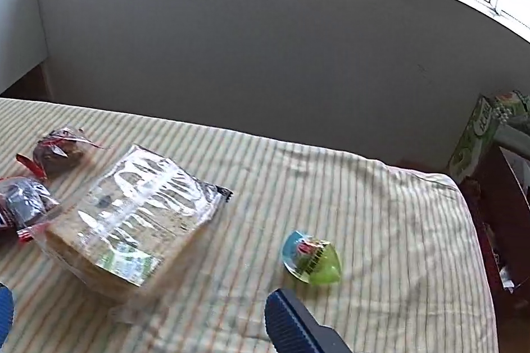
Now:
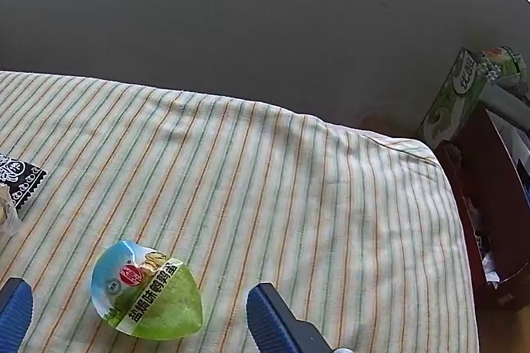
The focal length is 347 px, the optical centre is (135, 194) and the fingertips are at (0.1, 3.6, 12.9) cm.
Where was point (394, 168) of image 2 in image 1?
[430, 193]
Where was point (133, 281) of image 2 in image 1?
[307, 251]
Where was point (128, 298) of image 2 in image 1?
[304, 261]
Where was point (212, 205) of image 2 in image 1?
[330, 216]
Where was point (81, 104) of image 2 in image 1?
[233, 148]
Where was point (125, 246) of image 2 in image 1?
[297, 233]
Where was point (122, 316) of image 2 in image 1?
[302, 272]
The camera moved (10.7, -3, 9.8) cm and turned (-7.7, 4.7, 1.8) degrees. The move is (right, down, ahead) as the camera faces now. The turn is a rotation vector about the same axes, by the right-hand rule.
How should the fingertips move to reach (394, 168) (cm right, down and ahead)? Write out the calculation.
Same point in image 1: (430, 193)
Lens distortion: too large to triangulate
Depth ≈ 18.9 cm
Right of the camera ≈ 17.9 cm
Down from the camera ≈ -1.8 cm
From the fingertips = (right, down, depth) − fingertips = (17.9, -1.8, 18.9) − (0.1, 3.6, 12.9) = (17.8, -5.4, 6.0) cm
Between the fingers? no
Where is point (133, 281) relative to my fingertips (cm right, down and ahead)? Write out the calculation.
Same point in image 1: (307, 251)
Lens distortion: too large to triangulate
Depth ≈ 14.2 cm
Right of the camera = (x − centre x) × depth ÷ focal length = (133 − 135) × 14.2 ÷ 347 = -0.1 cm
Down from the camera = (y − centre y) × depth ÷ focal length = (281 − 194) × 14.2 ÷ 347 = 3.6 cm
From the fingertips = (right, down, depth) − fingertips = (-0.1, 3.6, 14.2) − (0.1, 3.6, 12.9) = (-0.2, 0.0, 1.3) cm
Between the fingers? maybe
